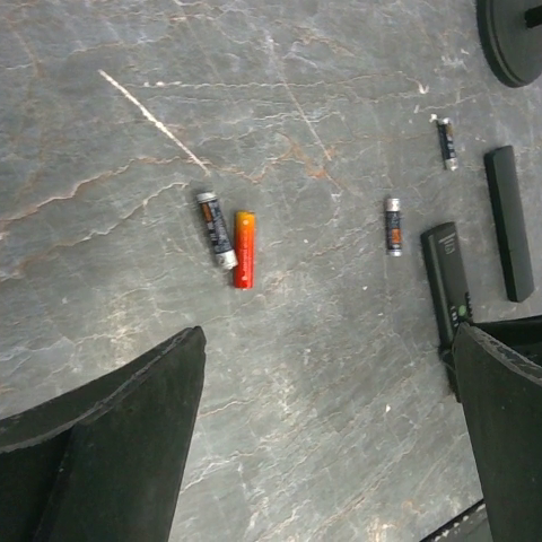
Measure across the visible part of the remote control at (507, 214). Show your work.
Physical span ≈ 15.3 cm
Endpoints: (497, 148), (522, 300)
Span in pixels = √((522 − 497)² + (300 − 148)²) = 154 px
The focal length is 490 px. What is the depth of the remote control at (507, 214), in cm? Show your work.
Depth = focal length × physical span ÷ span in pixels = 490 × 15.3 ÷ 154 = 48.7 cm
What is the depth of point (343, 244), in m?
0.332
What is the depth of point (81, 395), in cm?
9.1
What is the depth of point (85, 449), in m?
0.076
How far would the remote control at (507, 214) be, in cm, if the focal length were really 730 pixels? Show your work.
Depth = focal length × physical span ÷ span in pixels = 730 × 15.3 ÷ 154 = 72.5 cm
